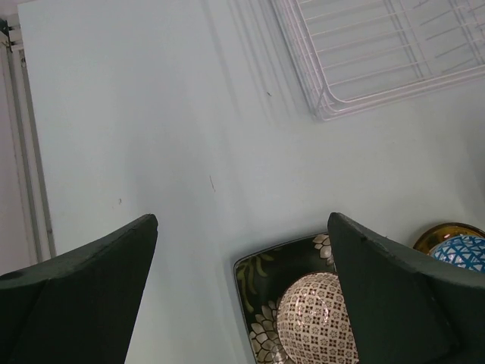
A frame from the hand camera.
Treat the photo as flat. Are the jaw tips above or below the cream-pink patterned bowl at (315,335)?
Above.
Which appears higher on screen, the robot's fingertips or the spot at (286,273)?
The robot's fingertips.
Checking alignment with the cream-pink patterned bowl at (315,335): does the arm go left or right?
Right.
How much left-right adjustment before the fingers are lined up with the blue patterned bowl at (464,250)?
0.279 meters to the right.
